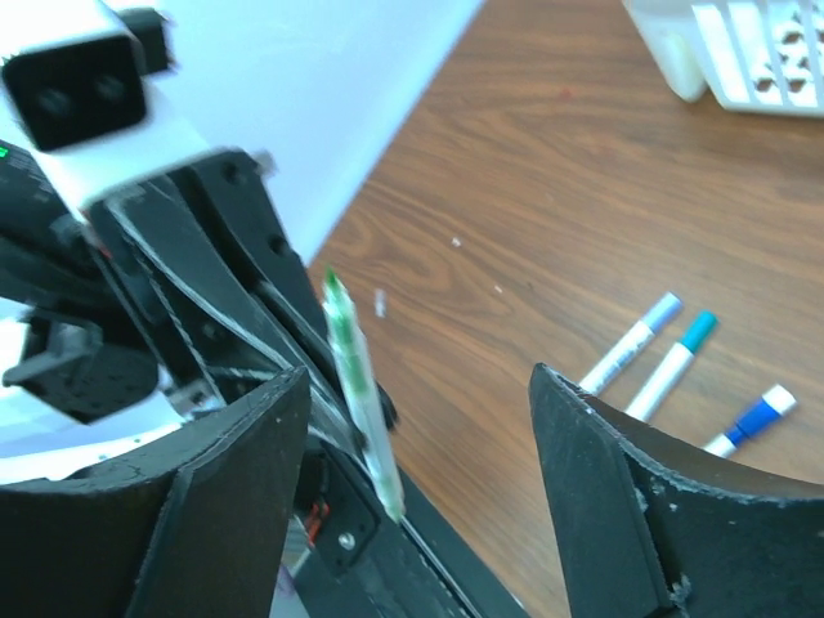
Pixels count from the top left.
Q: Which direction in the picture, right or left, would the pen cap at pixel column 704, row 322 travel if it were pushed directly toward the gripper?
A: left
Q: If the image were cropped to keep only x >= width / 2, would the pen cap at pixel column 704, row 322 be cut out?
A: no
